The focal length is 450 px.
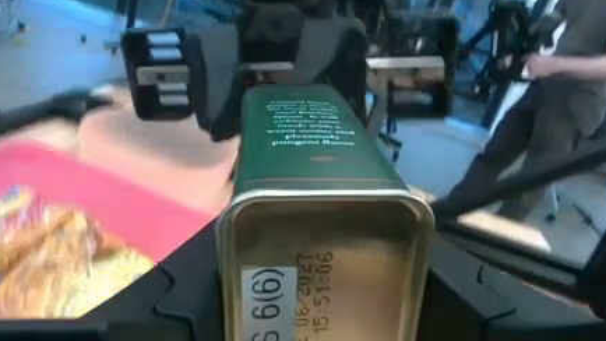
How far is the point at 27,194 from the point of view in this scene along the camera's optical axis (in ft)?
1.14

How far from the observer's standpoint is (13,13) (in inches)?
166.84

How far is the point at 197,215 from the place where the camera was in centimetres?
36.9

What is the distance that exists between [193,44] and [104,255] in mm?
175

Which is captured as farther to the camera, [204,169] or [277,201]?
[204,169]

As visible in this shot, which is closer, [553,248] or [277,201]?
[277,201]

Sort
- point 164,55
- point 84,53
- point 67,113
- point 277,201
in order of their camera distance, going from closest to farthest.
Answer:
1. point 277,201
2. point 164,55
3. point 67,113
4. point 84,53

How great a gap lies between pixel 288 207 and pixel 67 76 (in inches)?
152.24

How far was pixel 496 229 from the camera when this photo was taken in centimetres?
66.7

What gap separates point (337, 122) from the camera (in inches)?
3.91

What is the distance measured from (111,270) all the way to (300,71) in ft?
0.66

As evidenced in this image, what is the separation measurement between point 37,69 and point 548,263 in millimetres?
3703

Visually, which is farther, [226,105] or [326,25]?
[326,25]

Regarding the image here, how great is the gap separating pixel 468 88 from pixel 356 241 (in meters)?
1.96

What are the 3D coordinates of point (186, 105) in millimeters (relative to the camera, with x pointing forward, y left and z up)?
(267, 71, 39)

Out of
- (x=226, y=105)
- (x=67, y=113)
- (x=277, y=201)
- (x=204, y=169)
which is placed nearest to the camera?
(x=277, y=201)

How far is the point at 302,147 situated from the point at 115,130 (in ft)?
1.52

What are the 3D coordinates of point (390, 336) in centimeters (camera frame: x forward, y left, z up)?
(7.7, -1.4, -2.7)

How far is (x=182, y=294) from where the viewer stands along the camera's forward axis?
6.4 cm

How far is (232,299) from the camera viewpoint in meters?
0.07

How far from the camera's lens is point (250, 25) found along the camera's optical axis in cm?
24.0

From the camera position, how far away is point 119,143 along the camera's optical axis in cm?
49.0

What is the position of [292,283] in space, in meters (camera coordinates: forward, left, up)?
(0.071, 0.002, -0.017)
